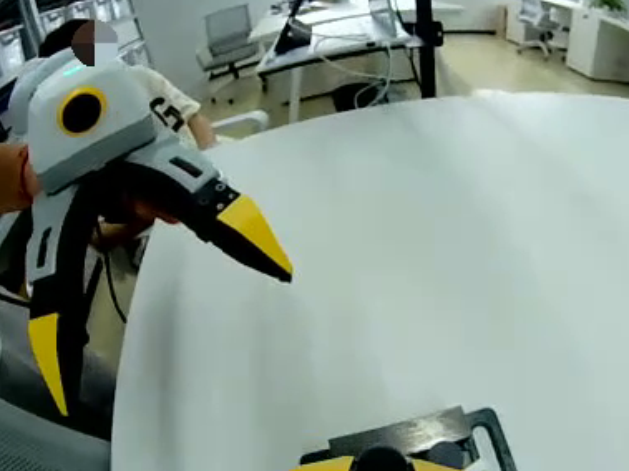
what is distance of pixel column 399, row 247 to the camera
Use inches. Answer in JSON.
=> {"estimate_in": 12.9}
How much distance lies between pixel column 556, row 63 and pixel column 241, row 277, point to point? Use inches. Answer in JSON.
=> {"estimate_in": 153.6}
whats closer to the camera pixel column 359, row 166 or pixel column 277, row 408
Answer in JSON.
=> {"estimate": "pixel column 277, row 408"}
Range to pixel column 198, row 244? Use inches. Answer in JSON.
=> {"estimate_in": 15.9}
More than 170 in between the camera and pixel column 556, row 63? Answer in JSON.
=> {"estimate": false}
Tell me the distance between the camera and pixel column 241, row 277. Use inches. Answer in JSON.
=> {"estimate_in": 13.7}
Depth to pixel column 603, row 417, please. Use inches. Answer in JSON.
=> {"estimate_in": 6.5}
I'm wondering how far pixel column 399, row 247 is from pixel column 603, row 417. Use inches. Answer in JSON.
=> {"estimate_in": 9.3}
